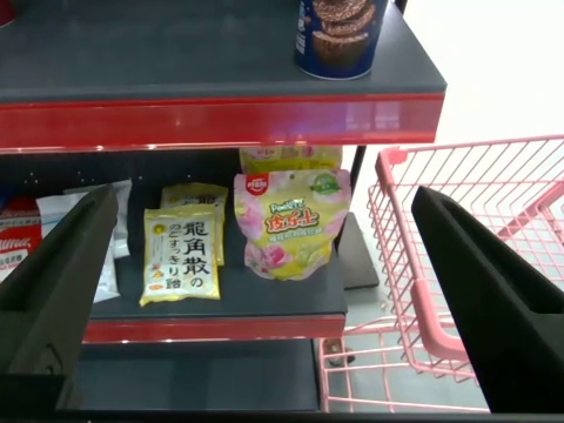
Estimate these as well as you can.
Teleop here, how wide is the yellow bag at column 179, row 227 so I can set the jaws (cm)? 12.7 centimeters
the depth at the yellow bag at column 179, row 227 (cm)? 70.7 centimeters
